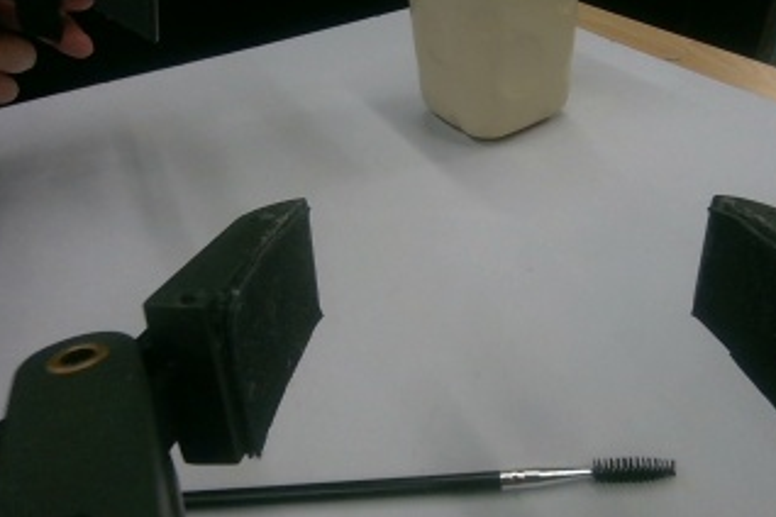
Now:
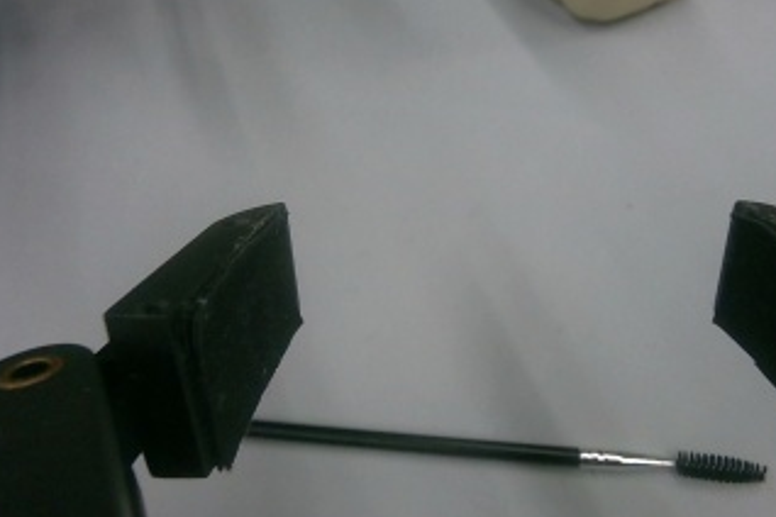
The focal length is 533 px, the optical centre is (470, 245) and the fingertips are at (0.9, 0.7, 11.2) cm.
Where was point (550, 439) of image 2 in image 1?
[479, 466]
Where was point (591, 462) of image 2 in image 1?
[512, 481]
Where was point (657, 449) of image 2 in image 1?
[574, 462]
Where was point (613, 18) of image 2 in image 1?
[504, 134]
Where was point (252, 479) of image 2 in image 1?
out of view
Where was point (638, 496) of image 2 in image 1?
[561, 508]
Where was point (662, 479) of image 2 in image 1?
[581, 488]
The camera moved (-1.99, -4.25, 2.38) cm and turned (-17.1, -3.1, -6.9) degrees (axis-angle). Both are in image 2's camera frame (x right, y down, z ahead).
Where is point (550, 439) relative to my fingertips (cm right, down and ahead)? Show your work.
Match in image 1: (479, 466)
Lens distortion: small
Corrected for the turn = (479, 466) rotated by (17.1, 3.1, 6.9) degrees = (491, 297)
Parallax in y = 297 - 439 = -142 px
Pixels from centre = 297 - 245 = 52 px
Depth = (focal length * move down - pixels from centre * move ahead) / parallax = (533 * (-4.25) - 52 * 2.38) / (-142) = (-2265.25 - 123.76) / (-142) = -2389.01 / (-142) = 16.8 cm
Right of the camera = (x - centre x) * depth / focal length = (550 - 470) * 16.8 / 533 = 2.5 cm
Down from the camera = (y - centre y) * depth / focal length = (439 - 245) * 16.8 / 533 = 6.1 cm
From the fingertips = (right, down, depth) - fingertips = (2.5, 6.1, 16.8) - (0.9, 0.7, 11.2) = (1.6, 5.4, 5.6) cm
Would the fingertips close on that exact spot? no
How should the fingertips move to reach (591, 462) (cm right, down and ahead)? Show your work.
Match in image 1: (512, 481)
Lens distortion: small
Corrected for the turn = (512, 481) rotated by (17.1, 3.1, 6.9) degrees = (519, 314)
Parallax in y = 314 - 462 = -148 px
Pixels from centre = 314 - 245 = 69 px
Depth = (focal length * move down - pixels from centre * move ahead) / parallax = (533 * (-4.25) - 69 * 2.38) / (-148) = (-2265.25 - 164.22) / (-148) = -2429.47 / (-148) = 16.4 cm
Right of the camera = (x - centre x) * depth / focal length = (591 - 470) * 16.4 / 533 = 3.7 cm
Down from the camera = (y - centre y) * depth / focal length = (462 - 245) * 16.4 / 533 = 6.7 cm
From the fingertips = (right, down, depth) - fingertips = (3.7, 6.7, 16.4) - (0.9, 0.7, 11.2) = (2.8, 6.0, 5.2) cm
Would the fingertips close on that exact spot? no
